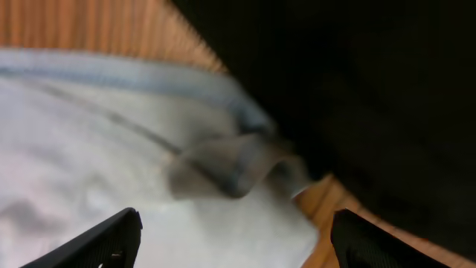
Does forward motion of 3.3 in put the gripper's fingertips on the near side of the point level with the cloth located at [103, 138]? nope
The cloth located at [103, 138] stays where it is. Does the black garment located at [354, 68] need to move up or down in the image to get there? down
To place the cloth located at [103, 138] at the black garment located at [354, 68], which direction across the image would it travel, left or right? right
